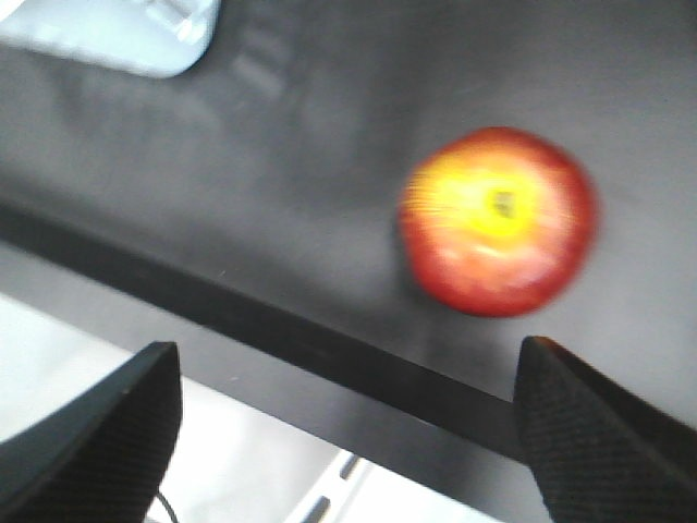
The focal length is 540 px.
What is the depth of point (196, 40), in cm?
28.5
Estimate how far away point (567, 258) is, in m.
0.195
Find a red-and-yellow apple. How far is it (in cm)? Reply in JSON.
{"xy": [498, 221], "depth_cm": 19.7}
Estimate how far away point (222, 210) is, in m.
0.282
